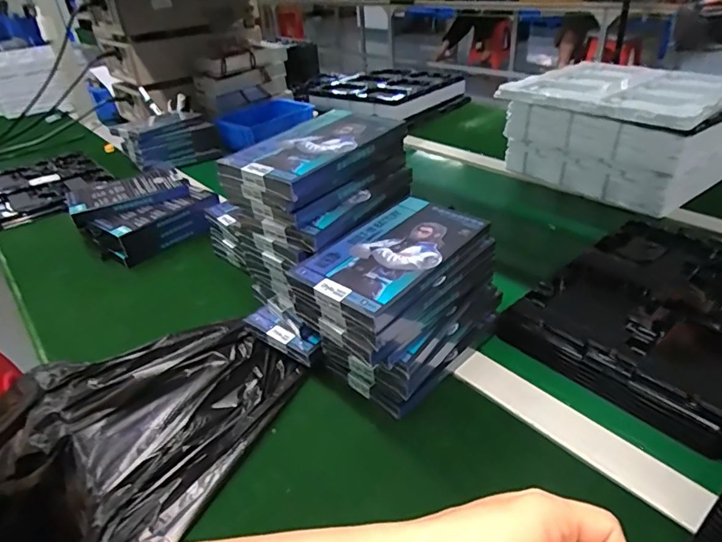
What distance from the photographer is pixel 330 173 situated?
16.49 inches

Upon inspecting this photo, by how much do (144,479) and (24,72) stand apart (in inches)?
61.44

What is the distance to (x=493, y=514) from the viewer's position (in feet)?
0.817

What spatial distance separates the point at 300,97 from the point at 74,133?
0.562 meters

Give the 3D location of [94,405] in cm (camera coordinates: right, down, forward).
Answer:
(-25.1, 12.6, 44.8)

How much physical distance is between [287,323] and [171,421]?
0.466ft

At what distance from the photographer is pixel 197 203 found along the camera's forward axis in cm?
71.9

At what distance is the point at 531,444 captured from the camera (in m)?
0.399

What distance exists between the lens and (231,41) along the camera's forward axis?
3.812ft

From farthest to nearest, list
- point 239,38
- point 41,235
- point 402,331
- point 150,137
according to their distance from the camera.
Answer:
1. point 239,38
2. point 150,137
3. point 41,235
4. point 402,331

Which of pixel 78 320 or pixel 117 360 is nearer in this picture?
pixel 117 360

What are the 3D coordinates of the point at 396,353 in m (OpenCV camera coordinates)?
(0.029, 0.067, 0.386)

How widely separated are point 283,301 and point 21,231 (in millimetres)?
612

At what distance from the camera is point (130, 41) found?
102.8 cm

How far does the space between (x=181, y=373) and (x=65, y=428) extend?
0.108 meters

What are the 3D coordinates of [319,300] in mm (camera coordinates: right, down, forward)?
(-33, 24, 379)

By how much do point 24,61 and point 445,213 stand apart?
152.7 centimetres

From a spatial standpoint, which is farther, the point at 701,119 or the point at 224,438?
the point at 701,119

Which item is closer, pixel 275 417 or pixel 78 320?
pixel 275 417

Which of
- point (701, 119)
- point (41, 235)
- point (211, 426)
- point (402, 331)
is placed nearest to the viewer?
point (402, 331)

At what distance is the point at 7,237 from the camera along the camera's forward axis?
0.827 m

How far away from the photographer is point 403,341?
381 millimetres

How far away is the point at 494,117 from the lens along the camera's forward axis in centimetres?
107.6
